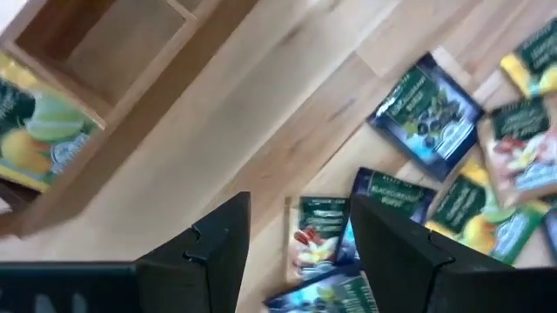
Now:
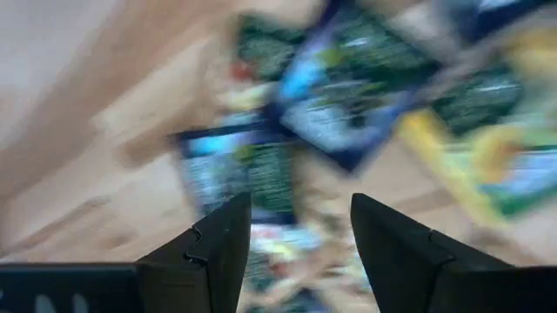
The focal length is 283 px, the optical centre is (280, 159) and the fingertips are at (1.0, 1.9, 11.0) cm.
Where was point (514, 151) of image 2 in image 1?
[492, 228]
